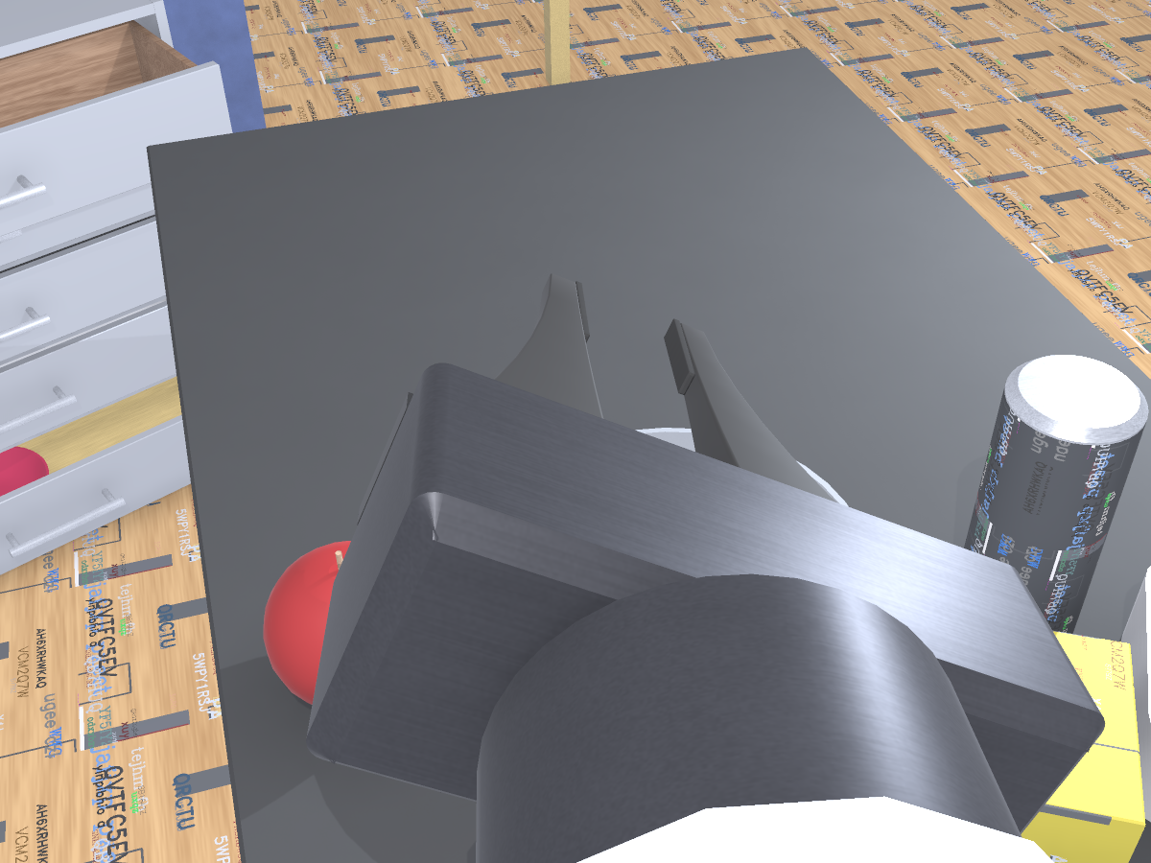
Q: Can you tell how far the can at (x=1057, y=477) is from the camera?
A) 50.7 centimetres
B) 118.5 centimetres
C) 77.5 centimetres
D) 181.1 centimetres
A: A
Q: I need to know which of pixel (x=977, y=508) and pixel (x=1100, y=166) is farther from the camera.
A) pixel (x=977, y=508)
B) pixel (x=1100, y=166)
A: B
Q: I'd like to know the distance between the can at (x=1057, y=477) and pixel (x=1100, y=166).
A) 197.3 centimetres
B) 367.7 centimetres
C) 105.9 centimetres
D) 685.1 centimetres
A: A
